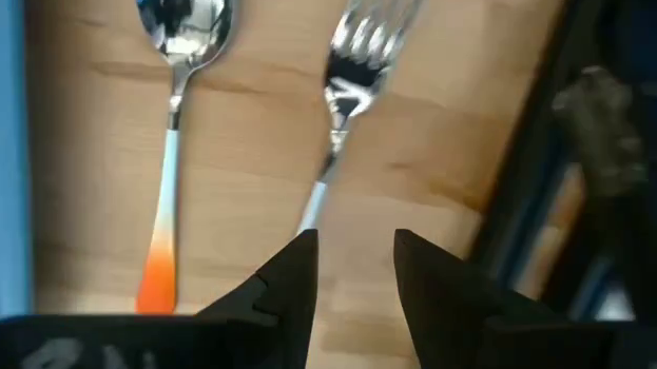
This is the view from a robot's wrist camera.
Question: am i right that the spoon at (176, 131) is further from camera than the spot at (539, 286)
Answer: no

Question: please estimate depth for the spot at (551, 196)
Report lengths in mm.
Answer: Looks like 162 mm.

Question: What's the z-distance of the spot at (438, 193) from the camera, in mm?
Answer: Somewhere near 176 mm.

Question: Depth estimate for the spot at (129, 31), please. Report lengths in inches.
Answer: It's about 5.3 in away.

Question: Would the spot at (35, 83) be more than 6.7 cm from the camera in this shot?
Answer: yes

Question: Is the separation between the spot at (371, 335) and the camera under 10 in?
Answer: yes

